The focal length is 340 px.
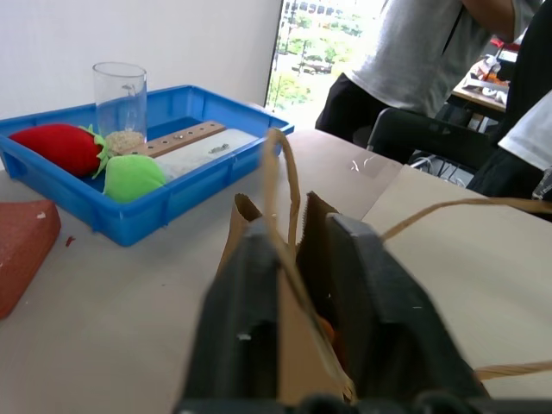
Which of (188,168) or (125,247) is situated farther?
(188,168)

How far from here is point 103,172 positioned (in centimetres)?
41.9

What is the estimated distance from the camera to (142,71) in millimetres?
443

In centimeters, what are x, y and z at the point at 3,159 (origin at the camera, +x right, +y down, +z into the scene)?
(-30.1, -5.4, 36.7)

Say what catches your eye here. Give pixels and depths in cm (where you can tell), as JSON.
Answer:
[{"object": "clear cup", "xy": [118, 95]}, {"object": "red soft toy", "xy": [57, 146], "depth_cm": 38.3}, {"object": "green soft toy", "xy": [133, 177], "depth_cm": 36.4}]

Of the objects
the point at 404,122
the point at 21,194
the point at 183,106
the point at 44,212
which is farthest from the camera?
the point at 404,122

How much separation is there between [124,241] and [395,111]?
0.987 meters

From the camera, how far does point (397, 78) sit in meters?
1.129

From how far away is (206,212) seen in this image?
16.69 inches

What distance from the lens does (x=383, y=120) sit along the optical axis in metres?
1.095

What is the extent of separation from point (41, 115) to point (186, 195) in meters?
0.218

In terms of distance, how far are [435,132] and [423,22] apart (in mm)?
338

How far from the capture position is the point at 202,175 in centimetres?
38.7

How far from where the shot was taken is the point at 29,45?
0.561m

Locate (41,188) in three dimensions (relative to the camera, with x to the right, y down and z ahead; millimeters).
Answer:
(-258, -22, 366)

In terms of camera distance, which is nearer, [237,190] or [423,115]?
[237,190]

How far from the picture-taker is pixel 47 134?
388 mm

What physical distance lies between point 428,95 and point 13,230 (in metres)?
1.181
